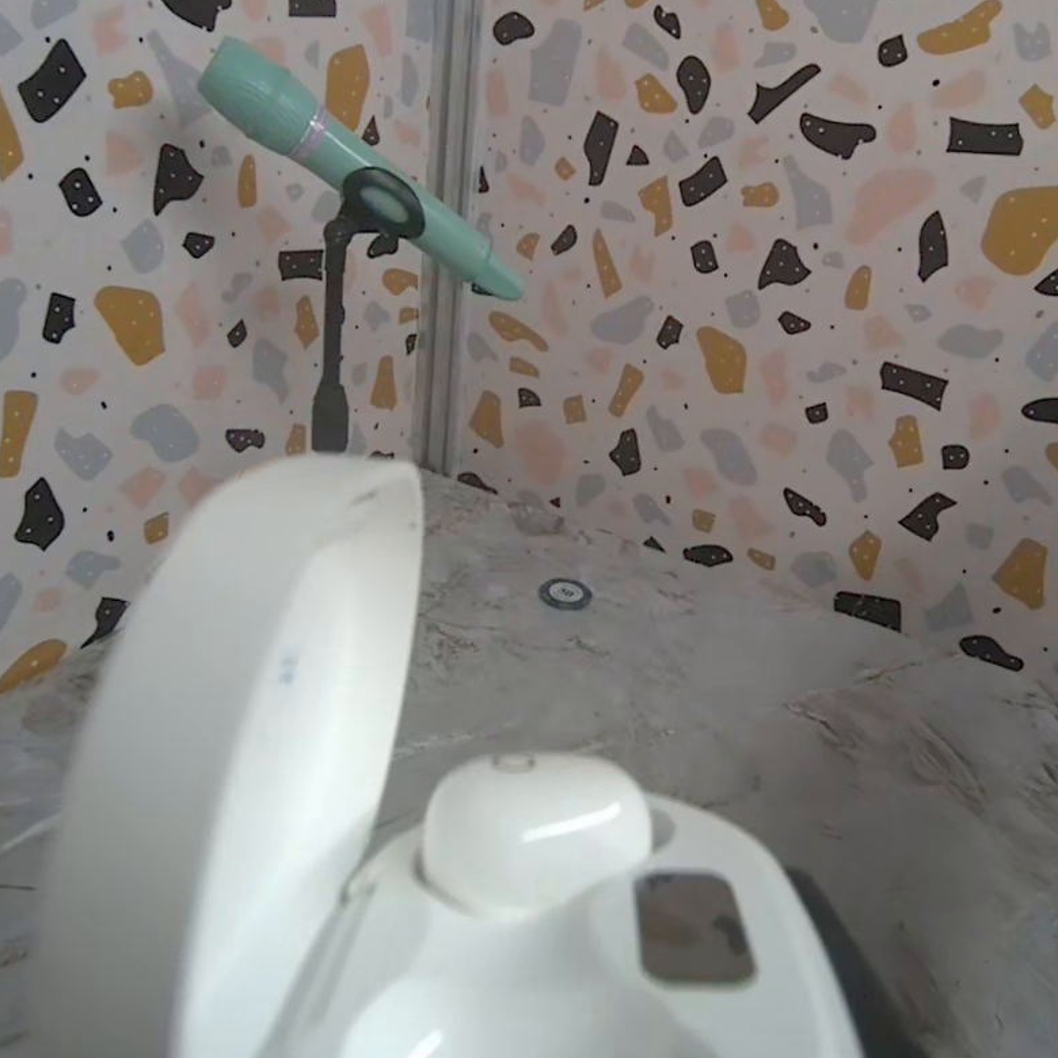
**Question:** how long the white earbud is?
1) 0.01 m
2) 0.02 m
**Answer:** 2) 0.02 m

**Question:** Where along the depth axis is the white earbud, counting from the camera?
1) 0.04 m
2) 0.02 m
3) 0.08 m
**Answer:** 3) 0.08 m

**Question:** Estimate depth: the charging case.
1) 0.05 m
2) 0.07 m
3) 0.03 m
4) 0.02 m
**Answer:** 2) 0.07 m

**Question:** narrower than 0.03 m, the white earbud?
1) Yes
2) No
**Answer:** 1) Yes

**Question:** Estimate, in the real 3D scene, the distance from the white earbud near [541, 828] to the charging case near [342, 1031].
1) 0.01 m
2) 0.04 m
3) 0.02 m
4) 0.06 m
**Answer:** 3) 0.02 m

